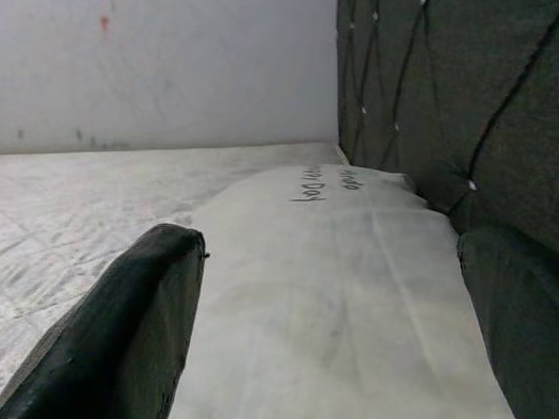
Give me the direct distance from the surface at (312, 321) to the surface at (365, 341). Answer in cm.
3.4cm.
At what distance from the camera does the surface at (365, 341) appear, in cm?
21.6cm.
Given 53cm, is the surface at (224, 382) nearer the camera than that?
Yes.
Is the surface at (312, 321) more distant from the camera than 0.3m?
No.
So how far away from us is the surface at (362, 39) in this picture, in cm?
90.7cm.
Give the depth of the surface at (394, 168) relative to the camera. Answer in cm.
69.4cm.
